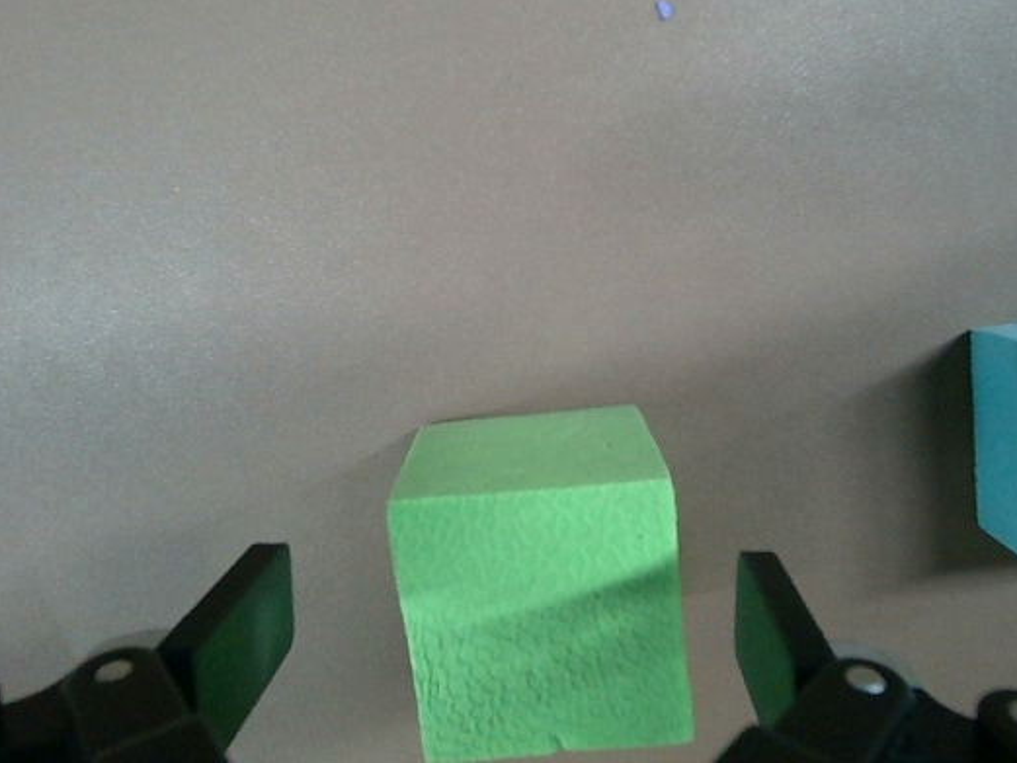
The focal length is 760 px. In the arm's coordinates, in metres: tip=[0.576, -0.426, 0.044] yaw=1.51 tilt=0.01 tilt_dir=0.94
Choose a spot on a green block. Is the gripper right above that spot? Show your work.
Green block: at (531, 523)
Going straight down, the gripper lands at: (515, 588)
Error right in the picture ~ 0.005 m
Error up in the picture ~ 0.018 m
Picture right, in the arm's axes = (cos(yaw), sin(yaw)) = (cos(1.51), sin(1.51)) = (0.061, 0.998)
Picture up, in the arm's axes = (-sin(yaw), cos(yaw)) = (-0.998, 0.061)
Move = error right * picture right + error up * picture up = 0.005 * (0.061, 0.998) + 0.018 * (-0.998, 0.061) = (-0.018, 0.006) m
Target = tip + move = (0.576, -0.426) + (-0.018, 0.006) = (0.558, -0.420) m
Length of the move = sqrt((-0.018)**2 + 0.006**2) = 0.019 m
Lined up (within 0.02 m)? 0.019 < 0.02, so yes
